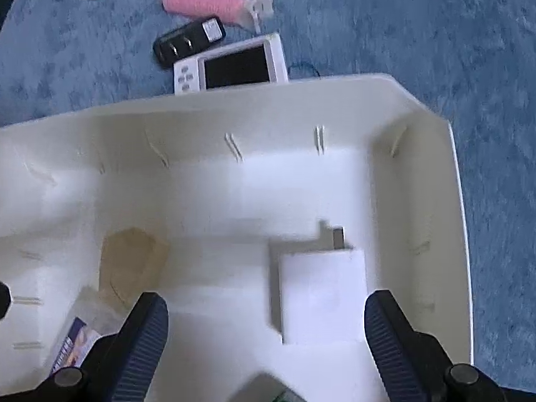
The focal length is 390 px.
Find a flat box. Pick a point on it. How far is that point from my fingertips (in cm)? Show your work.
Where the fingertips would meet: pixel (271, 305), depth: about 12.9 cm
Flat box: pixel (318, 298), depth: about 21.7 cm
Ahead = object depth - fingertip depth = 21.7 - 12.9 = 8.8 cm
Right of the fingertips: about 2.8 cm
Down from the fingertips: about 2.1 cm
Total distance = sqrt(ahead^2 + right^2 + down^2) = sqrt(8.8^2 + 2.8^2 + 2.1^2) = 9.5 cm
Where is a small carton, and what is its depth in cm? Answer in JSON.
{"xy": [132, 267], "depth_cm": 24.7}
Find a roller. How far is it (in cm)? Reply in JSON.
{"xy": [203, 2], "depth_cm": 30.3}
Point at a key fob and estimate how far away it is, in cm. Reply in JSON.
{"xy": [190, 40], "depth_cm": 29.1}
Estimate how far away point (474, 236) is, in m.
0.240
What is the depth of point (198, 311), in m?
0.257
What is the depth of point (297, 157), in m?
0.272
